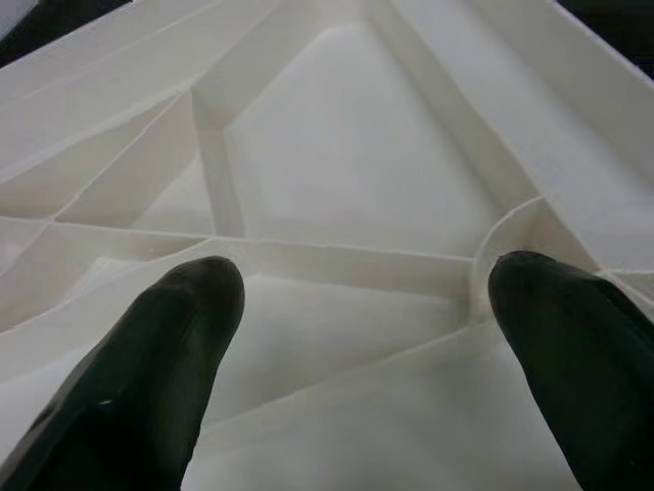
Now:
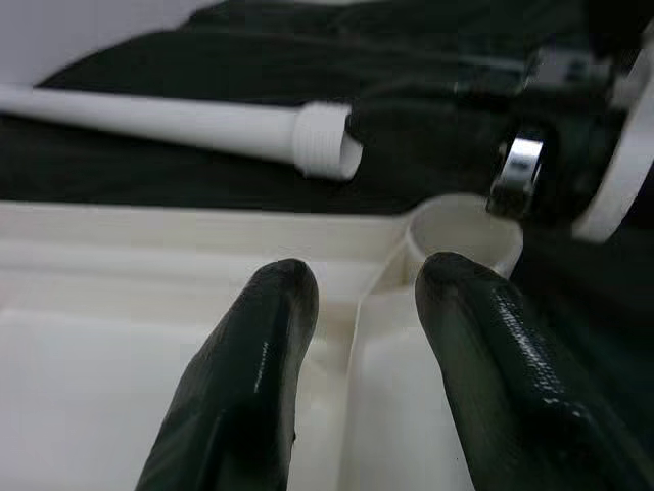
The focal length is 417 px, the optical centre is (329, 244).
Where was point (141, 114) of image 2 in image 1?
out of view
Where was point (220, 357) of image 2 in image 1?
on the gripper
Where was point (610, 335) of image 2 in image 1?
out of view
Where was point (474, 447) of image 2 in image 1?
on the gripper
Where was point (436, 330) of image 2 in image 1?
on the gripper
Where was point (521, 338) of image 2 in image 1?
on the gripper
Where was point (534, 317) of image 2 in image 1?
on the gripper
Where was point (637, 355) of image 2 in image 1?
out of view
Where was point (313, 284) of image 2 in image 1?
on the gripper
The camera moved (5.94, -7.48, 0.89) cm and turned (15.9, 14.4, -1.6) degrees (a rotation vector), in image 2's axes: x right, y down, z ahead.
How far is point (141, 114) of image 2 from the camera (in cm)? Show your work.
In image 1: out of view, so can't triangulate
Depth ~ 32.5 cm
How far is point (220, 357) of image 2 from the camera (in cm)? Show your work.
In image 1: it moves with the camera, so can't triangulate
Depth ~ 6.2 cm
